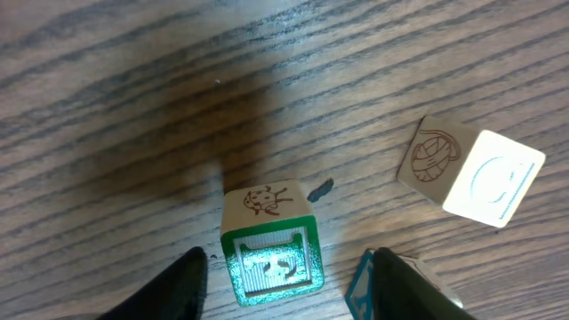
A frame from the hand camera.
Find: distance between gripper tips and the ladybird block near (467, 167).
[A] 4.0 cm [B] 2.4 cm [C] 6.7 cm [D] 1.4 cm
C
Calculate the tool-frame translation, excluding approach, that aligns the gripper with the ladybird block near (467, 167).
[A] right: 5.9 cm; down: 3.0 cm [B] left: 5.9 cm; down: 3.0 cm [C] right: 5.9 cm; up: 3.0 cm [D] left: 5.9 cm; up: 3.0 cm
C
